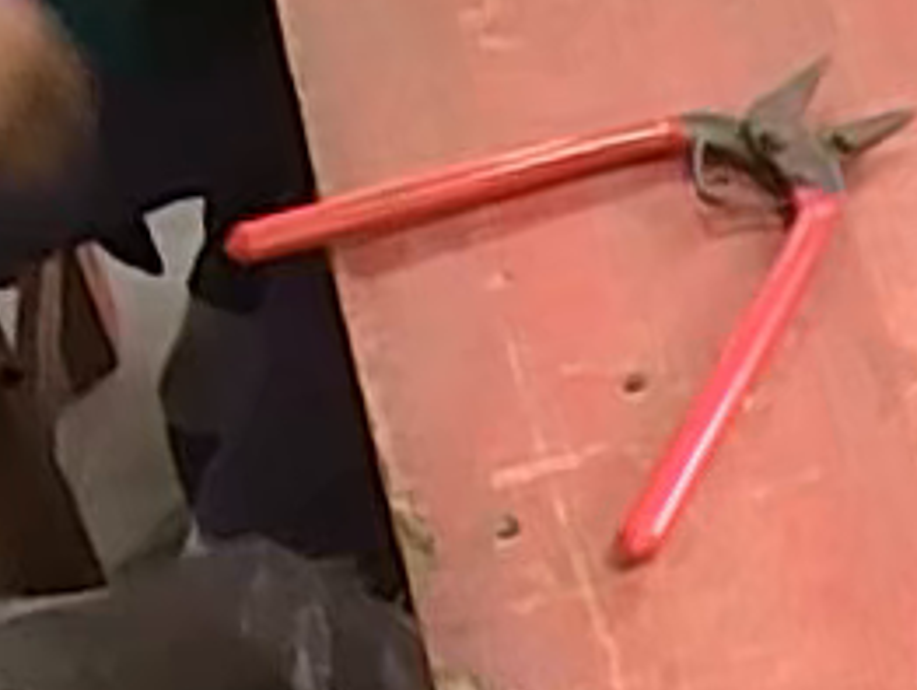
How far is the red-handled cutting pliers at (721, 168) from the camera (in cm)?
44.2
